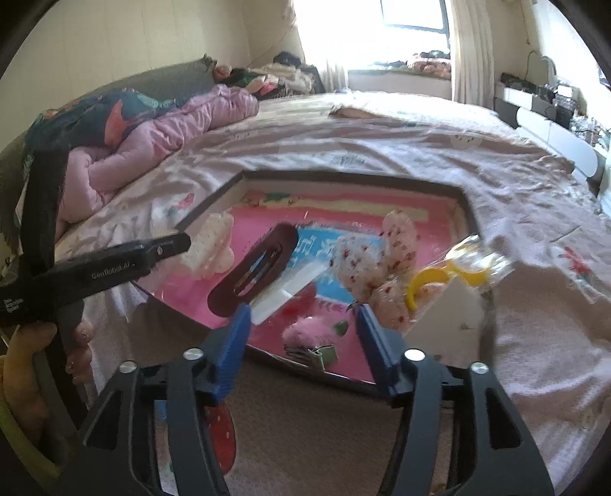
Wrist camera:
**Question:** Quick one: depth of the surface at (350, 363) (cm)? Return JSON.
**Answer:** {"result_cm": 14.0}

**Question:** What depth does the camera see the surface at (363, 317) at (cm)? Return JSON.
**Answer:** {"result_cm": 10.3}

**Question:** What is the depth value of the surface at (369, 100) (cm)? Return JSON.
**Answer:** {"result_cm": 96.8}

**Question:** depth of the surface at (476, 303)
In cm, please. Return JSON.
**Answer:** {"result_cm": 11.0}

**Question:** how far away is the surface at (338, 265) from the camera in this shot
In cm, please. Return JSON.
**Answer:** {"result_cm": 15.5}

